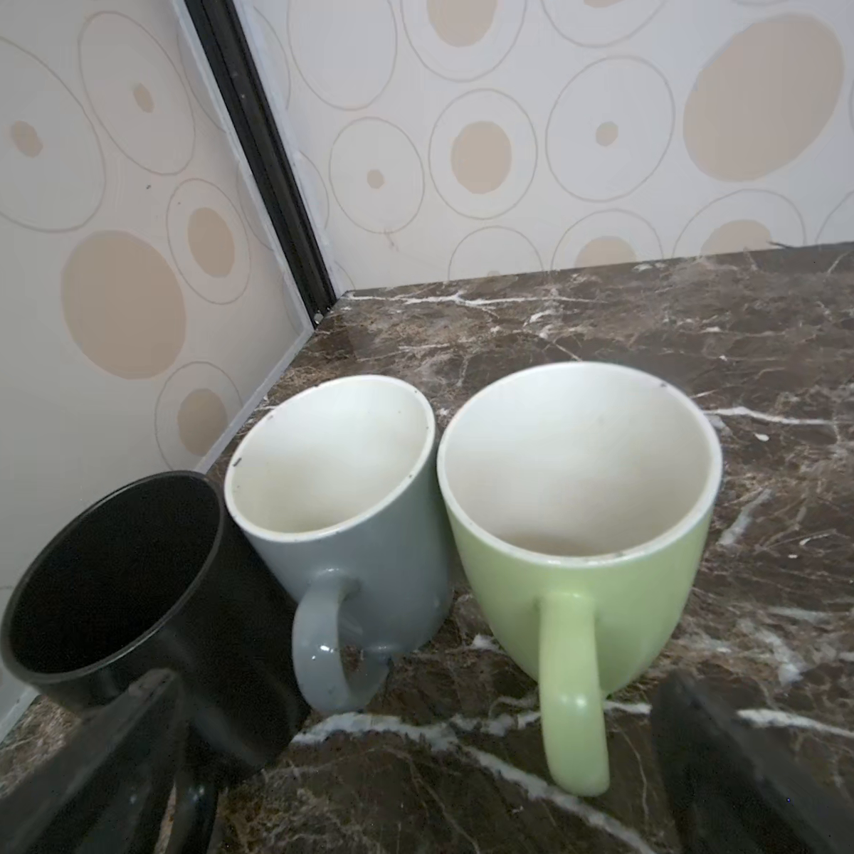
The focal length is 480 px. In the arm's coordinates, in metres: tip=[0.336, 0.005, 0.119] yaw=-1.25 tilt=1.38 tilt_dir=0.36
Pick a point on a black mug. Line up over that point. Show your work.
Black mug: pixel (112, 571)
Going straight down, the gripper lands: below the image
Gap right in the image ≈ -0.140 m
Gap up in the image ≈ 0.083 m
Image right, in the arm's axes = (cos(yaw), sin(yaw)) = (cos(-1.25), sin(-1.25)) = (0.315, -0.949)
Image up, in the arm's axes = (-sin(yaw), cos(yaw)) = (0.949, 0.315)
Move = gap right × image right + gap up × image up = -0.140 × (0.315, -0.949) + 0.083 × (0.949, 0.315) = (0.035, 0.159) m
Goal = tip + move = (0.336, 0.005) + (0.035, 0.159) = (0.371, 0.164) m
Distance to move = √(0.035² + 0.159²) = 0.163 m
Lined up before moving (within 0.02 m)? 0.163 ≥ 0.02, so no
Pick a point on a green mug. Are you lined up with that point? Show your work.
Green mug: pixel (575, 475)
Going straight down, the gripper lands: below the image
Gap right in the image ≈ 0.056 m
Gap up in the image ≈ 0.098 m
Image right, in the arm's axes = (cos(yaw), sin(yaw)) = (cos(-1.25), sin(-1.25)) = (0.315, -0.949)
Image up, in the arm's axes = (-sin(yaw), cos(yaw)) = (0.949, 0.315)
Move = gap right × image right + gap up × image up = 0.056 × (0.315, -0.949) + 0.098 × (0.949, 0.315) = (0.111, -0.022) m
Goal = tip + move = (0.336, 0.005) + (0.111, -0.022) = (0.447, -0.017) m
Distance to move = √(0.111² + (-0.022)²) = 0.113 m
Lined up (within 0.02 m)? 0.113 ≥ 0.02, so no
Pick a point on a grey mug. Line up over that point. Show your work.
Grey mug: pixel (333, 457)
Going straight down, the gripper lands: below the image
Gap right in the image ≈ -0.045 m
Gap up in the image ≈ 0.120 m
Image right, in the arm's axes = (cos(yaw), sin(yaw)) = (cos(-1.25), sin(-1.25)) = (0.315, -0.949)
Image up, in the arm's axes = (-sin(yaw), cos(yaw)) = (0.949, 0.315)
Move = gap right × image right + gap up × image up = -0.045 × (0.315, -0.949) + 0.120 × (0.949, 0.315) = (0.100, 0.081) m
Goal = tip + move = (0.336, 0.005) + (0.100, 0.081) = (0.436, 0.086) m
Distance to move = √(0.100² + 0.081²) = 0.129 m
Lined up before moving (within 0.02 m)? 0.129 ≥ 0.02, so no
